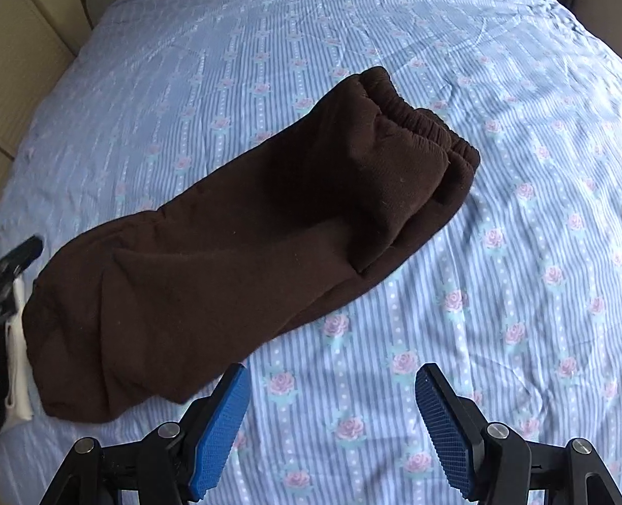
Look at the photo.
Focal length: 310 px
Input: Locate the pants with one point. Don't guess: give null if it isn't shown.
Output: column 246, row 259
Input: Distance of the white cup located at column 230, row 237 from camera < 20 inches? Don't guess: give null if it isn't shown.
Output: null
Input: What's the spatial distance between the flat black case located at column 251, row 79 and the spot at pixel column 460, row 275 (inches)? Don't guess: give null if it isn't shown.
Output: null
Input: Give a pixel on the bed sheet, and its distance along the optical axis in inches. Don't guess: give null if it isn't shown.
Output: column 556, row 219, 9.5 inches
